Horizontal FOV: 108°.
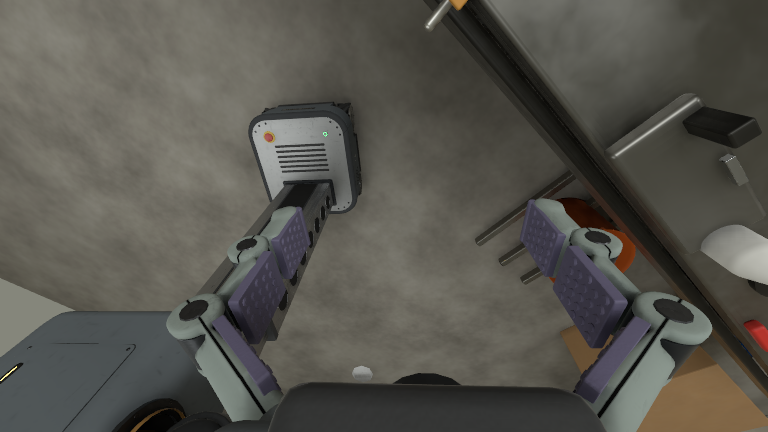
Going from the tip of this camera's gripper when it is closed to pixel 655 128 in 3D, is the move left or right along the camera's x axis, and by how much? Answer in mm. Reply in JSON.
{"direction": "right", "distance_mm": 393}

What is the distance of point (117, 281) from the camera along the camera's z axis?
203.3 cm

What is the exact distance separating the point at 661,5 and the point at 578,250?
1.694ft

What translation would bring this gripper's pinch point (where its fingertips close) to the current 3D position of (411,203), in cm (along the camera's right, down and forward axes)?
(13.8, -7.2, 140.3)

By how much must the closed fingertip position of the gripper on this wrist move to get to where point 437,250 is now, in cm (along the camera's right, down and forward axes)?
(31.2, 20.7, 156.7)

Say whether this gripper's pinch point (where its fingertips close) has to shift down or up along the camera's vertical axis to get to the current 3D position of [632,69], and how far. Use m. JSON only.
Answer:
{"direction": "up", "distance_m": 0.224}

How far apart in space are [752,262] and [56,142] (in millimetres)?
2571

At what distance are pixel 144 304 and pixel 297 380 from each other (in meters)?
1.423

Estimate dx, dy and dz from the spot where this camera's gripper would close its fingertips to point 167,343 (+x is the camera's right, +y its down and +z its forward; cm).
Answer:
(-30.2, 16.7, 23.4)

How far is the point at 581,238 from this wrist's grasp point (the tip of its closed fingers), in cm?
6.9

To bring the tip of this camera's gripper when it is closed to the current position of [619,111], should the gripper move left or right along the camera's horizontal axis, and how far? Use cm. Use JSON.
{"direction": "right", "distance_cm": 36.9}

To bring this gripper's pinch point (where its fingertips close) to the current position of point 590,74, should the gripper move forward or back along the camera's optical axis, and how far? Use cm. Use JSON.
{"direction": "forward", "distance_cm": 29.1}

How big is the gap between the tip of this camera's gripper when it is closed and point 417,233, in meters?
1.523

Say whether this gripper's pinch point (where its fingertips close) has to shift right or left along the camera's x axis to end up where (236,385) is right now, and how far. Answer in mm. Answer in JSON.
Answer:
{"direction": "left", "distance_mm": 50}

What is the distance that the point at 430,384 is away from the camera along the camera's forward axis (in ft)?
0.101

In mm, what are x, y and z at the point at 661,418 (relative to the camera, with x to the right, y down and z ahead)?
(1658, 1210, 1675)

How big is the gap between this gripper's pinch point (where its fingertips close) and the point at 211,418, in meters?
0.324

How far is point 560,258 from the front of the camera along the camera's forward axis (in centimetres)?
11.0

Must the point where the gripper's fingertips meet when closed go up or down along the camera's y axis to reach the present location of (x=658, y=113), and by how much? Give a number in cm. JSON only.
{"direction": "up", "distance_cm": 15.8}

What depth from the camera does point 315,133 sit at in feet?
3.657
